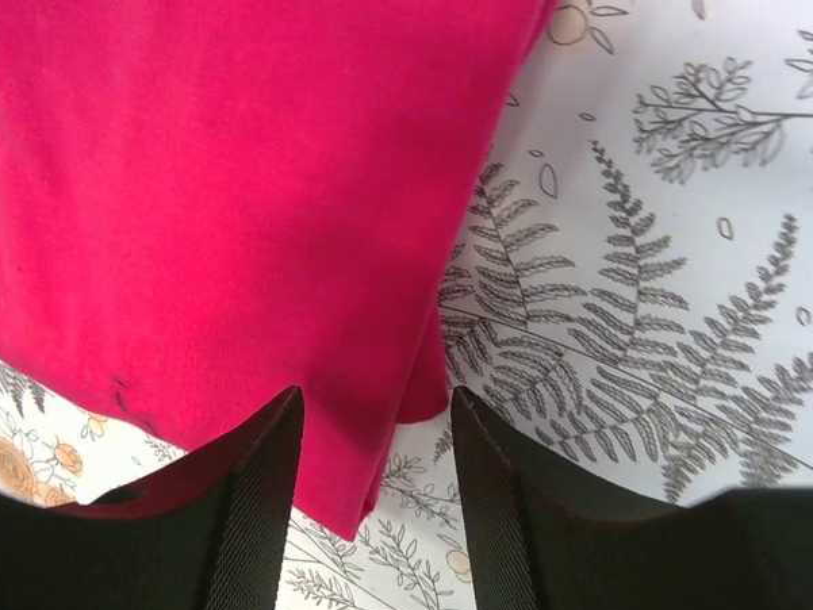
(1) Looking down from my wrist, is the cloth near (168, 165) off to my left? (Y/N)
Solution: Y
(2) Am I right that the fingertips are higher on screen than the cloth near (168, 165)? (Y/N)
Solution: N
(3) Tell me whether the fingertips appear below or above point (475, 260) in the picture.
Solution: below
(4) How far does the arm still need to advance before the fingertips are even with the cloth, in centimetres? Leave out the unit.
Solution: 3.9
